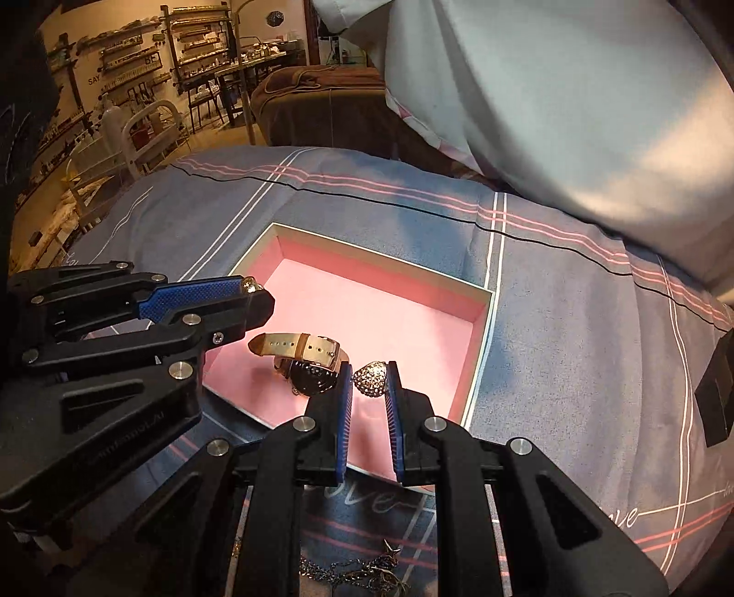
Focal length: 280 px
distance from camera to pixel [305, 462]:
2.6 in.
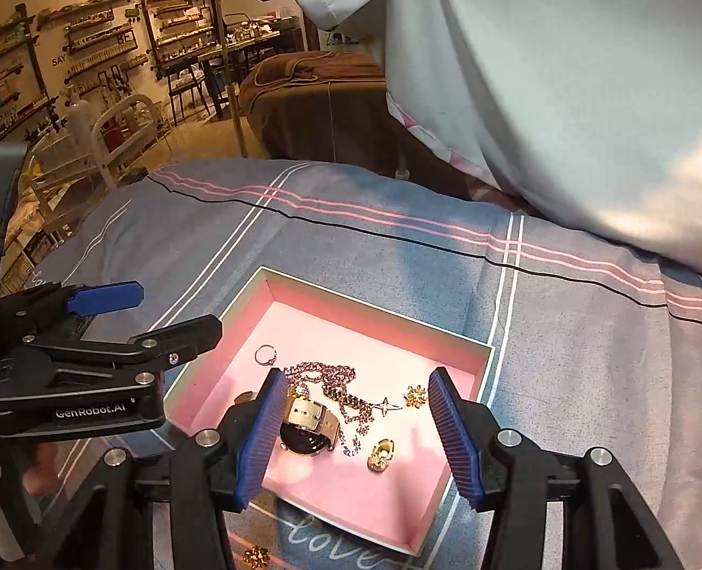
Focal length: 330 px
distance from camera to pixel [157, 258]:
15.0 in.
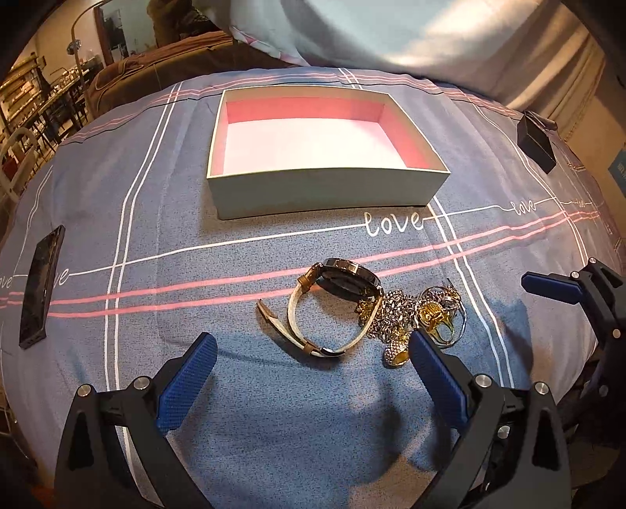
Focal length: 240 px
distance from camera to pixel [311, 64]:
17.2 in.
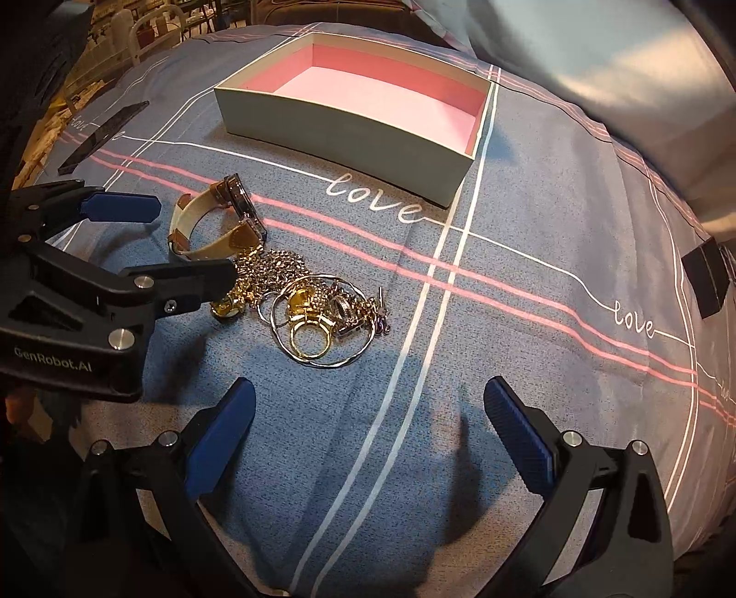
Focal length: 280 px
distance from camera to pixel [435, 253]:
6.9 in.
